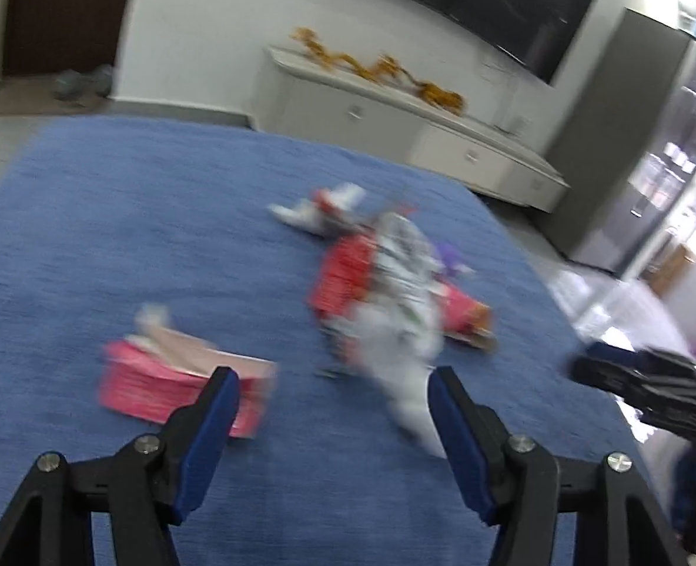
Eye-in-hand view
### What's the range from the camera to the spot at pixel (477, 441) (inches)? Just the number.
3.1

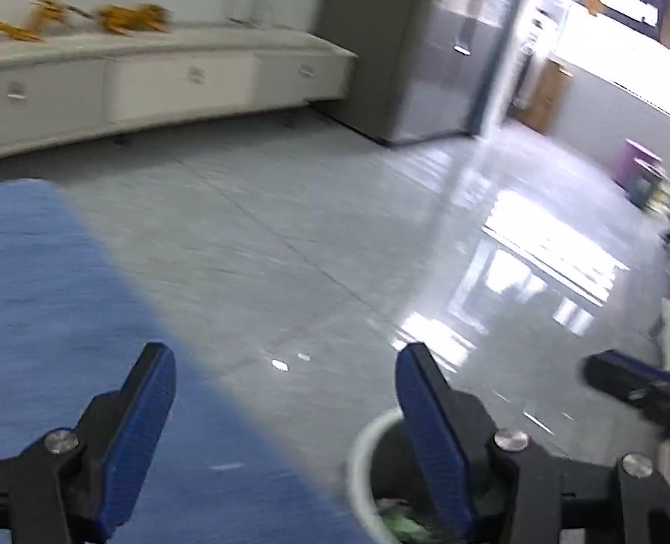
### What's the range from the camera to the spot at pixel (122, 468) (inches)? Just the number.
3.0

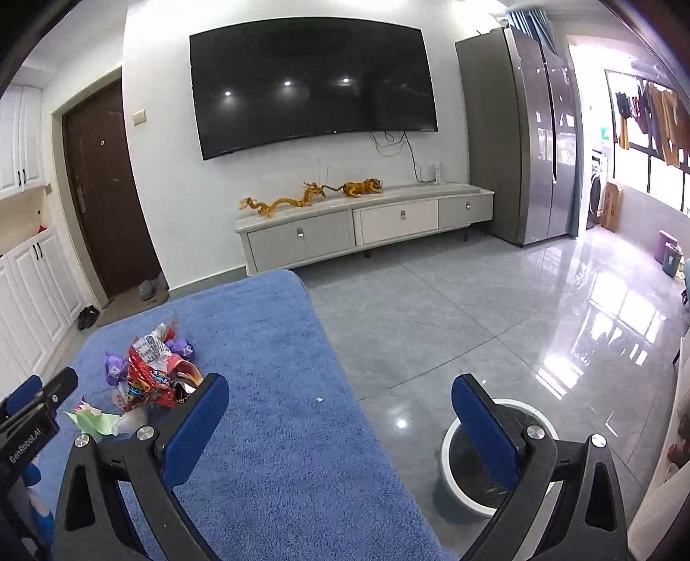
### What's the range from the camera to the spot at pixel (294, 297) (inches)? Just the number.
18.4

